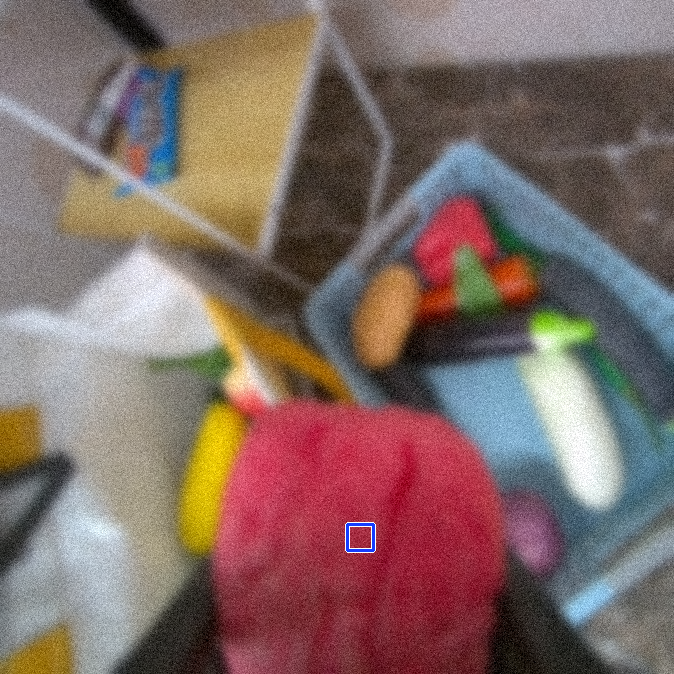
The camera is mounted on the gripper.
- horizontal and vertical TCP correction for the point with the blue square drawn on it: right 1 mm, then up 30 mm
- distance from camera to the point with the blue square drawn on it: 64 mm
